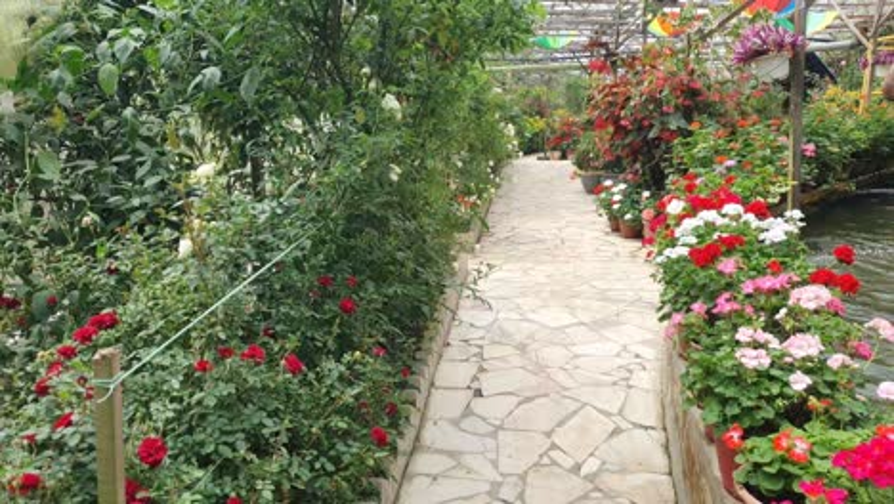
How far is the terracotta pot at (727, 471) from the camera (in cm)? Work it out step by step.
Opposite edges: (721, 441), (730, 495)
Physical size ~ 14.0 cm
Size in the image = sqrt((730 - 721)**2 + (495 - 441)**2) = 55 px
Focal length ~ 690 px
Distance = focal length * physical size / size in the image = 690 * 14.0 / 55 = 175.6 cm
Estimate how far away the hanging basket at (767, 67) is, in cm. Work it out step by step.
Opposite edges: (750, 66), (789, 66)
Physical size ~ 19.7 cm
Size in the image = 789 - 750 = 39 px
Distance = focal length * physical size / size in the image = 690 * 19.7 / 39 = 348.5 cm
